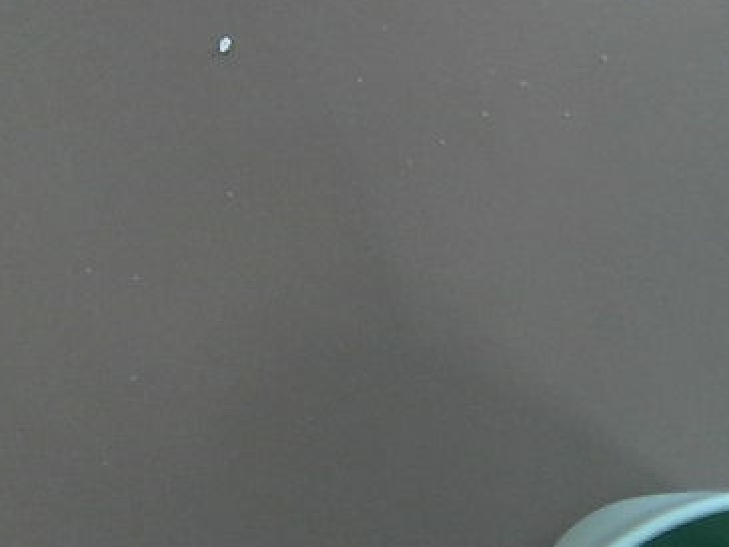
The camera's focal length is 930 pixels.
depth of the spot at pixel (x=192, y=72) About 22.2 cm.
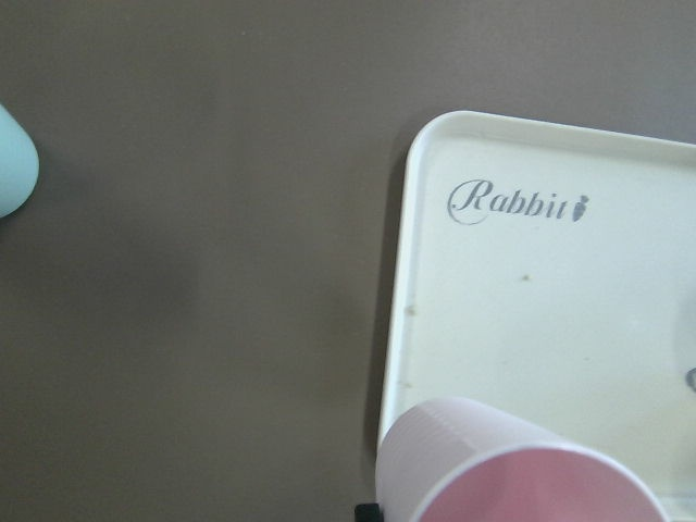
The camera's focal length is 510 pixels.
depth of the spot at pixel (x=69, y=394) About 25.9 cm.
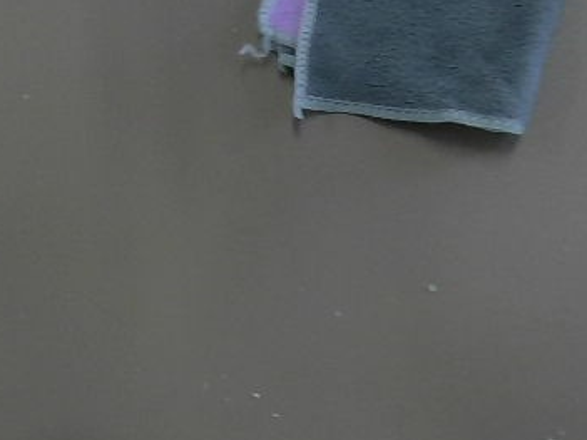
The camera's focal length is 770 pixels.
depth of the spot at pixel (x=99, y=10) About 39.4 cm.
